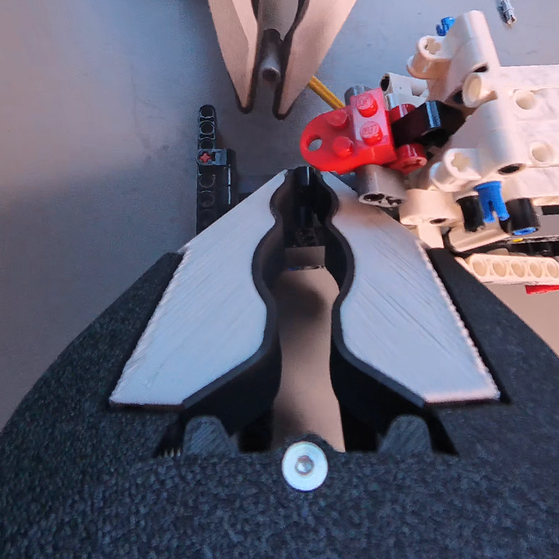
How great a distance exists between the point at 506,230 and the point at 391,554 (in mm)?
71

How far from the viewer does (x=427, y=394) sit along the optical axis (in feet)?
0.22

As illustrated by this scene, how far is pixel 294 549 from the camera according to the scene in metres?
0.05

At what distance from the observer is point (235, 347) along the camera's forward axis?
76 mm

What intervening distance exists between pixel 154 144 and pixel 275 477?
0.15m

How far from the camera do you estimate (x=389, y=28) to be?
0.20m

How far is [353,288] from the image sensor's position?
8.6 centimetres

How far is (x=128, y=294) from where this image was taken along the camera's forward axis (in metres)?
0.09

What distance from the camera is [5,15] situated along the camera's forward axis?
0.552 ft

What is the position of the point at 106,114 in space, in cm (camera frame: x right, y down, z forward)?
(-7.5, -7.2, 16.6)

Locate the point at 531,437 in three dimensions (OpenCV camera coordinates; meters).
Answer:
(0.038, 0.023, 0.061)

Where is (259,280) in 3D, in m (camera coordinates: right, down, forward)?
(-0.004, -0.001, 0.089)

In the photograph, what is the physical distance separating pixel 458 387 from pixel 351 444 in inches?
3.76

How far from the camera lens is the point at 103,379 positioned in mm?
73

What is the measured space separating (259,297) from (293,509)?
4.0 cm

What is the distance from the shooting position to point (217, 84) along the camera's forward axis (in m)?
0.18
